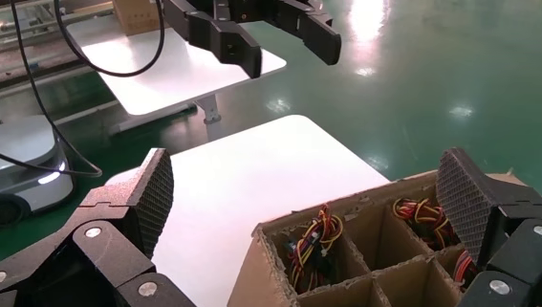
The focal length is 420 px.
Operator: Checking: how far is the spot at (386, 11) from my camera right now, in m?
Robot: 3.394 m, roughly.
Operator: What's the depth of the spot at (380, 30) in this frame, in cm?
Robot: The camera is 307.6 cm from the spot at (380, 30).
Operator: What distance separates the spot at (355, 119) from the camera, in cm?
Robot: Depth: 215.3 cm.
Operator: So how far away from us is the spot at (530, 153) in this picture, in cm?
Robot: I'd estimate 184.7 cm.
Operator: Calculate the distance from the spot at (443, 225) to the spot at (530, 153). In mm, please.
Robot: Straight line: 1691 mm.
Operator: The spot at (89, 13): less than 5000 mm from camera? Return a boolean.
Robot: true
